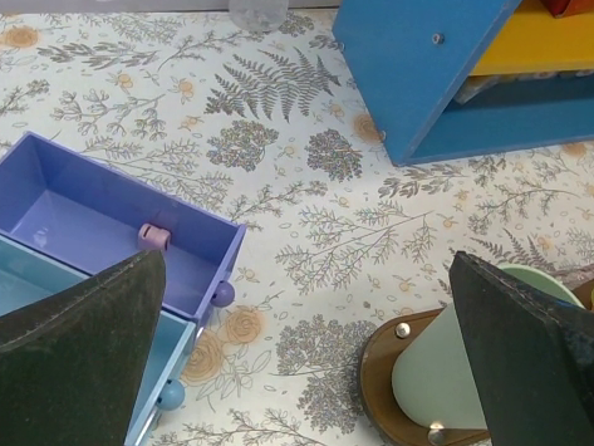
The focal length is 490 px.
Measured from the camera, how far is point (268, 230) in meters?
0.432

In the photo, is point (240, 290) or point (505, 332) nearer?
point (505, 332)

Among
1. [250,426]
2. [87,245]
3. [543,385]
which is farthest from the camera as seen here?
[87,245]

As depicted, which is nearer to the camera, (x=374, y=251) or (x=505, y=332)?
(x=505, y=332)

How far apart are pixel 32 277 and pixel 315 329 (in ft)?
0.690

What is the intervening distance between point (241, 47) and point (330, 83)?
10.5cm

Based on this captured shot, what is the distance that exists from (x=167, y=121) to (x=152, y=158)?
1.77 inches

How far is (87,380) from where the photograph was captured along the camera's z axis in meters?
0.102

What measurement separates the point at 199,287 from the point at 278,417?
0.114m

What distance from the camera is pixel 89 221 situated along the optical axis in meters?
0.393

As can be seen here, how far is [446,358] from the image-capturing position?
0.271 m

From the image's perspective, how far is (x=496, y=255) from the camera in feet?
1.559

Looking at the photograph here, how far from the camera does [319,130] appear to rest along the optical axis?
49.9cm

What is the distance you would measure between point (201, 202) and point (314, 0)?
0.322m

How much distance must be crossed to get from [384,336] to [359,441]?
0.078m

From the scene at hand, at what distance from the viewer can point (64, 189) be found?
38.6cm

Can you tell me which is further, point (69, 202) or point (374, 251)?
point (374, 251)

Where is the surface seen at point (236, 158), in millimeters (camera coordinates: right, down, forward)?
(-56, -60, 460)

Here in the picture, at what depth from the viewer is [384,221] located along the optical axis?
465 millimetres

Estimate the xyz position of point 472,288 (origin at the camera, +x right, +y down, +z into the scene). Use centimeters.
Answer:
(4.8, 1.8, 13.2)

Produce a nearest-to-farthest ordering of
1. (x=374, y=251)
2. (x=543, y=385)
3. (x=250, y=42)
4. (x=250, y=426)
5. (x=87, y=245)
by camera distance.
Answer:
(x=543, y=385), (x=250, y=426), (x=87, y=245), (x=374, y=251), (x=250, y=42)

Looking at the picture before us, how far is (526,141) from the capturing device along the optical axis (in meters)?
0.548

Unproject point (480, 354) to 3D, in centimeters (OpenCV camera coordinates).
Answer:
(4.7, 3.4, 12.6)
